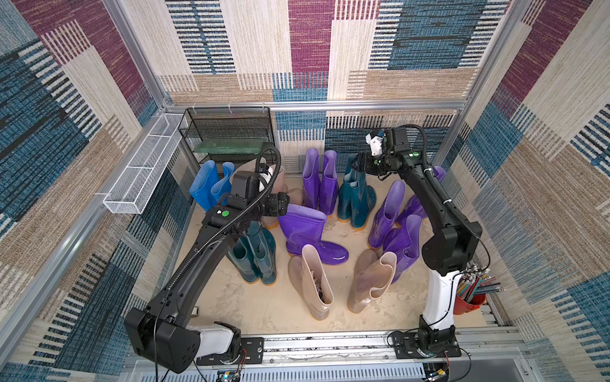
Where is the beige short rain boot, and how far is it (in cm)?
(307, 269), 63.9 cm
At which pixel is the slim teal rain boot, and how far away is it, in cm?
(243, 258), 66.4 cm
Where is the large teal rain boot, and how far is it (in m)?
(265, 257), 0.664 m
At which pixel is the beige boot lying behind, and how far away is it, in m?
(380, 271), 0.654 m
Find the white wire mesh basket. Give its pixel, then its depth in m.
(128, 191), 0.717 m
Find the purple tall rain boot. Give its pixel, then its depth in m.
(311, 179), 0.864 m
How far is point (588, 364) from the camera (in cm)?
58.2
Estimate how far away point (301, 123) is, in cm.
105.2
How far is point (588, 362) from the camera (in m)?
0.58
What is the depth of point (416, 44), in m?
0.81
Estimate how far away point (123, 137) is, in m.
0.75
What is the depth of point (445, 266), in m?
0.56
